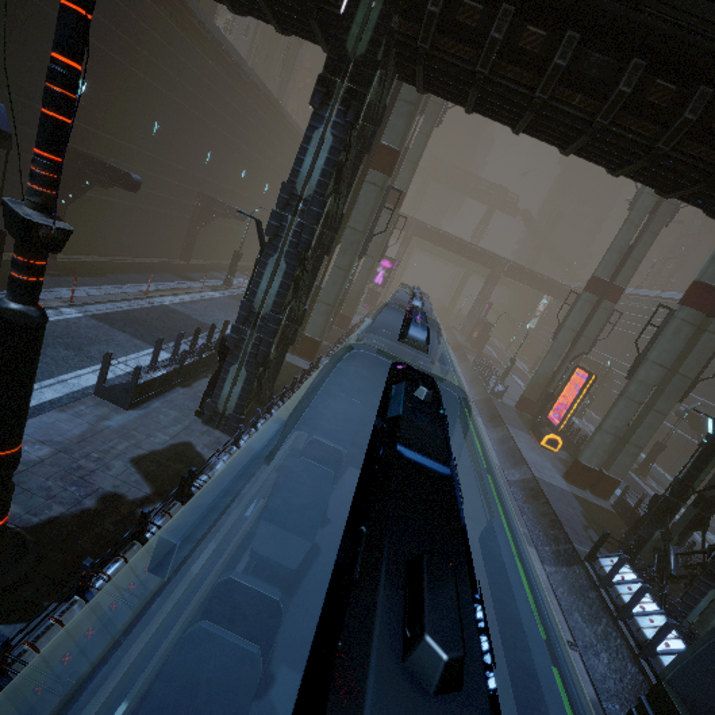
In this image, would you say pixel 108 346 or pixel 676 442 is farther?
pixel 676 442

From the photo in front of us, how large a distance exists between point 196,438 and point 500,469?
14.0 meters

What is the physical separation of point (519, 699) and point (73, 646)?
17.3 feet

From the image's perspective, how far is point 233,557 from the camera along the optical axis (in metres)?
6.17

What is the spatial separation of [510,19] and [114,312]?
50.9ft

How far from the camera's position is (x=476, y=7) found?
8.89 meters

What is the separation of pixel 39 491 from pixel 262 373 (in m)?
6.08

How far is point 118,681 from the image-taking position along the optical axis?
225 centimetres

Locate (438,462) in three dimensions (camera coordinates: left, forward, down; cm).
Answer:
(-50, 266, 66)

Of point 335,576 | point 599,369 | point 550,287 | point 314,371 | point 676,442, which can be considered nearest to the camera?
point 335,576

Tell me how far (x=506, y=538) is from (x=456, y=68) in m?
9.88

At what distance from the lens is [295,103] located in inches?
2780

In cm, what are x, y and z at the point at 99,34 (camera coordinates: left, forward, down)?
(1061, 1822, -1317)

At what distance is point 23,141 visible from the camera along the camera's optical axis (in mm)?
16841

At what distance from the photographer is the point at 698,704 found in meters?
6.39

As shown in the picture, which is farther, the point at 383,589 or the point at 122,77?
the point at 122,77

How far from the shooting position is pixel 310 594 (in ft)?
12.9

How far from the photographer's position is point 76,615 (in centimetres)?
514

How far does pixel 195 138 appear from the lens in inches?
1090

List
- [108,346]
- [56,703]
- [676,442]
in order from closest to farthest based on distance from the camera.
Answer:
[56,703]
[108,346]
[676,442]

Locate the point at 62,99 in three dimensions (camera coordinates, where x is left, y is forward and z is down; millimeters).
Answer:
(2963, 4415, -2575)

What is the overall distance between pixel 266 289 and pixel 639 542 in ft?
45.2

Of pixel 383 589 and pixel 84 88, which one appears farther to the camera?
pixel 84 88
